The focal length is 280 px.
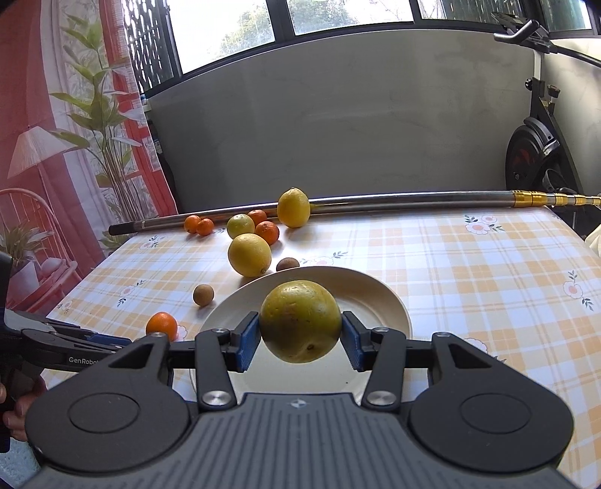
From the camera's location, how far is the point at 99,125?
74.8 centimetres

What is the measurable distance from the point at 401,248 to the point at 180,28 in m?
1.952

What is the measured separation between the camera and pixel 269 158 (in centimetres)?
151.4

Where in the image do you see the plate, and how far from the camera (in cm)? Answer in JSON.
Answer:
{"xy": [390, 304], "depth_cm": 24.6}

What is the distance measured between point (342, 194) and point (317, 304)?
4.785ft

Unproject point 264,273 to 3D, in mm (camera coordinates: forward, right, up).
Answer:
(373, -45, -34)

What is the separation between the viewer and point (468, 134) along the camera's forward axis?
1.142 m

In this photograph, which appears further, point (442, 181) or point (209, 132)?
point (209, 132)

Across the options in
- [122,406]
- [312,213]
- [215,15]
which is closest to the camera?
[122,406]

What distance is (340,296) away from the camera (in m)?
0.293

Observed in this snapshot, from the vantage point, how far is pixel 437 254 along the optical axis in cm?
32.5

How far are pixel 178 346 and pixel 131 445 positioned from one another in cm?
5.4

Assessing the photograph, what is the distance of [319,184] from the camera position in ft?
5.008

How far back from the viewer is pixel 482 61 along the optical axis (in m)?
0.916

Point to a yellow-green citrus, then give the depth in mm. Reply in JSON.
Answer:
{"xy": [300, 319], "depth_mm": 116}

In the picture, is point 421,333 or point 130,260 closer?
point 421,333

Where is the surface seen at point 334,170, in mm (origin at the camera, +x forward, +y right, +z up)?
(1460, 195, 416)

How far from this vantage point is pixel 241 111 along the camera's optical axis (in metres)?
1.398

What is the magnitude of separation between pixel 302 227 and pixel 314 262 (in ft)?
0.376
